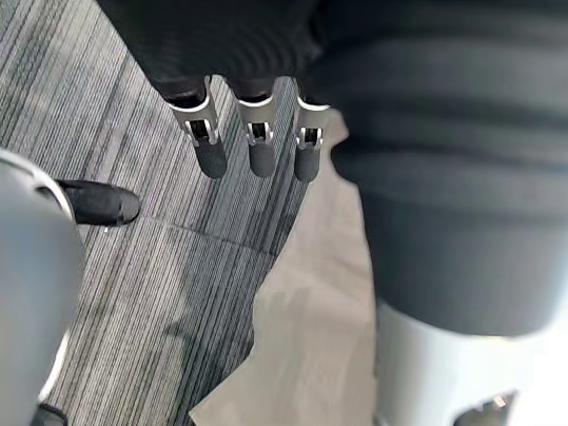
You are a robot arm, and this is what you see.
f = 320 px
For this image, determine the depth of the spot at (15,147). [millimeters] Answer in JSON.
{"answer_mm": 461}
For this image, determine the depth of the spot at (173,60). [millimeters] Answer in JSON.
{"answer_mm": 76}
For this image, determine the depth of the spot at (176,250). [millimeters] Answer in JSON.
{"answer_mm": 561}
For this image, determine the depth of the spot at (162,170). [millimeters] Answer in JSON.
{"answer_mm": 549}
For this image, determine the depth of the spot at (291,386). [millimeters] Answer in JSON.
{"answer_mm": 345}
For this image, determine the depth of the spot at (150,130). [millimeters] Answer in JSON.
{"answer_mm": 539}
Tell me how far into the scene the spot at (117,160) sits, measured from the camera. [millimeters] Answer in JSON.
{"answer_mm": 519}
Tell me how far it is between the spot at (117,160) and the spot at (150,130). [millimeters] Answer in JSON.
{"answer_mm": 75}
